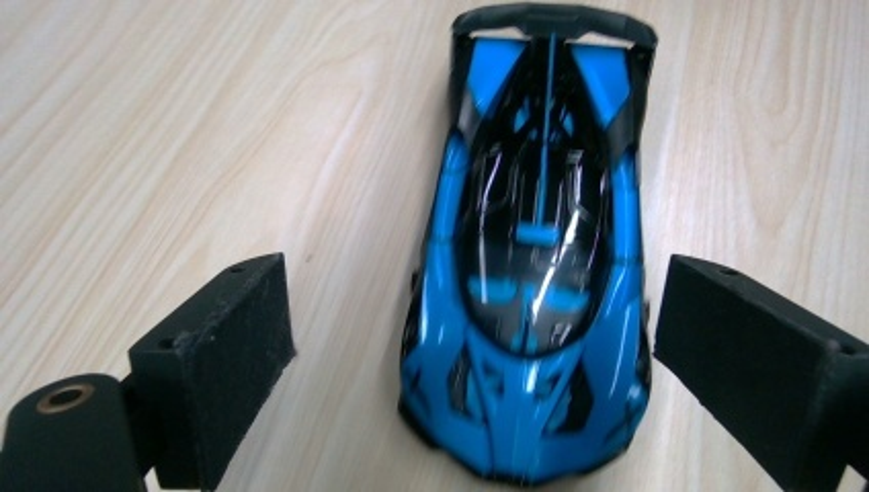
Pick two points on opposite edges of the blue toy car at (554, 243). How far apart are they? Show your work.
Real size ≈ 6.2 cm
Endpoints: (425, 242), (640, 245)
Apparent size = √((640 − 425)² + (245 − 242)²) = 215 px
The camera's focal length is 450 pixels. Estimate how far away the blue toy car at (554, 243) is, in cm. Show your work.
Distance from the camera = focal length × real size / apparent size = 450 × 6.2 / 215 = 13.0 cm
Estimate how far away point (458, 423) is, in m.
0.119
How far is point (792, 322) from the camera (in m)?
0.057
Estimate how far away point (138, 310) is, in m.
0.155
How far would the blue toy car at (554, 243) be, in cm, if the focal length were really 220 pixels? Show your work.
Distance from the camera = focal length × real size / apparent size = 220 × 6.2 / 215 = 6.3 cm
